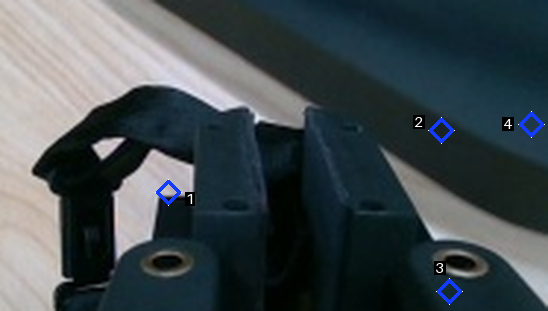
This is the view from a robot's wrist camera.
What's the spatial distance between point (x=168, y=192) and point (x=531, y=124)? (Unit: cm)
I'd say 11.8 centimetres.

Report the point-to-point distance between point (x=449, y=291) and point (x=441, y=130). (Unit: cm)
approx 11.8 centimetres

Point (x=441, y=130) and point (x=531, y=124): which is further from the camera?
The farther one is point (x=531, y=124).

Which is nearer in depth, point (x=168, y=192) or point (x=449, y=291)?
That would be point (x=449, y=291).

